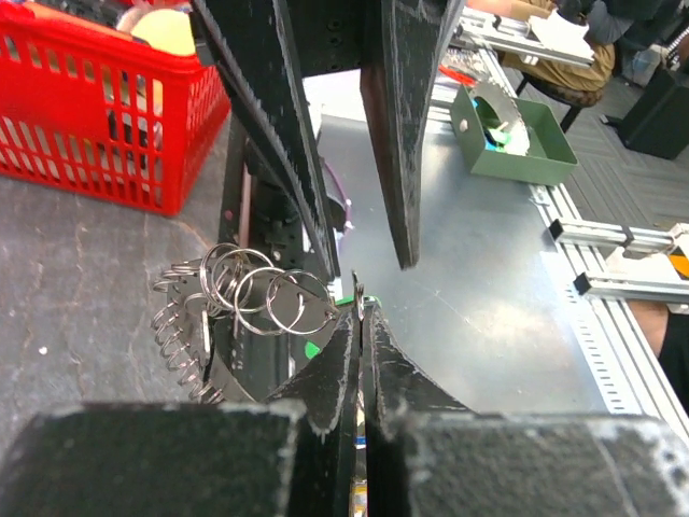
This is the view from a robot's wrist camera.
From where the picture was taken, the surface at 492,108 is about 89.2 centimeters away.
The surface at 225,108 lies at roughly 67.4 centimeters from the camera.
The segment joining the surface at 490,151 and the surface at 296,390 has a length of 76.9 centimeters.
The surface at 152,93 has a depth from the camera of 44.0 centimeters.
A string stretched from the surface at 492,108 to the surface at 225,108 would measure 51.3 centimeters.
